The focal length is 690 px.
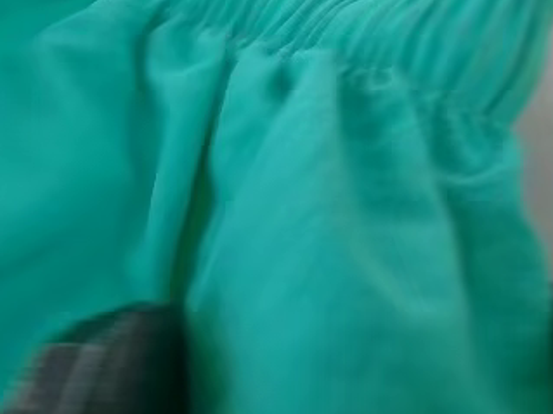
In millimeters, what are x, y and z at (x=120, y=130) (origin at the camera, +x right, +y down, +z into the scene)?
(-24, -12, 107)

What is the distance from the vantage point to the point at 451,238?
0.257ft

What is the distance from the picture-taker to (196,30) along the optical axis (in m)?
0.117

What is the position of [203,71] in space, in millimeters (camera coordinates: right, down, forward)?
(-11, -20, 107)

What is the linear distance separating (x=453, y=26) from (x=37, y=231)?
2.55 inches

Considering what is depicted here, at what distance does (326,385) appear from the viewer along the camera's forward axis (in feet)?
0.210

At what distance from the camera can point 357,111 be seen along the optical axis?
0.304ft

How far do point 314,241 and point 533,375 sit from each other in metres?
0.029

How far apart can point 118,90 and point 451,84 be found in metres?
0.051

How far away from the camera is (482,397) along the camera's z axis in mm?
68

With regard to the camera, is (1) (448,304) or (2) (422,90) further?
(2) (422,90)

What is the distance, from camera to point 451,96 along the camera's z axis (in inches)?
3.69

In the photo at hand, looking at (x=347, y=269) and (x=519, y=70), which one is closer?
(x=347, y=269)

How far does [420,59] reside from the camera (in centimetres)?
9.7

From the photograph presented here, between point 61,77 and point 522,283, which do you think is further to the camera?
point 61,77

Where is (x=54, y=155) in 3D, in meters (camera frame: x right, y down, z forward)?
(-0.034, -0.008, 0.105)

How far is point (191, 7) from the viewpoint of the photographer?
0.119 meters

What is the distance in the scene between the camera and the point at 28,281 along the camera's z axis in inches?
3.74

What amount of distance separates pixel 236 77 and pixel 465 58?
1.29 inches

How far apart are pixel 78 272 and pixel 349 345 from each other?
4.8 cm
